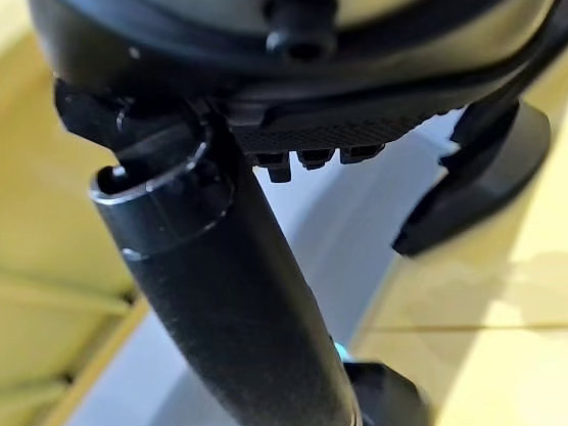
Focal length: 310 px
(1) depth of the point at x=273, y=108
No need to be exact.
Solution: 6 centimetres
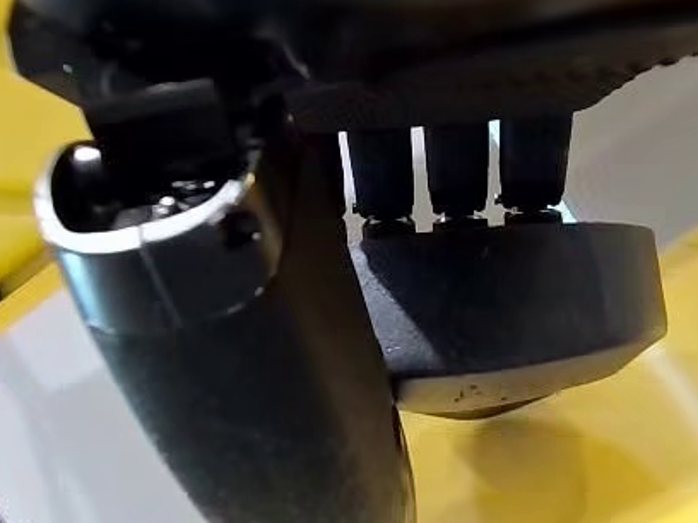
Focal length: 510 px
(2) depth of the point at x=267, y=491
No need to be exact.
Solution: 8 centimetres
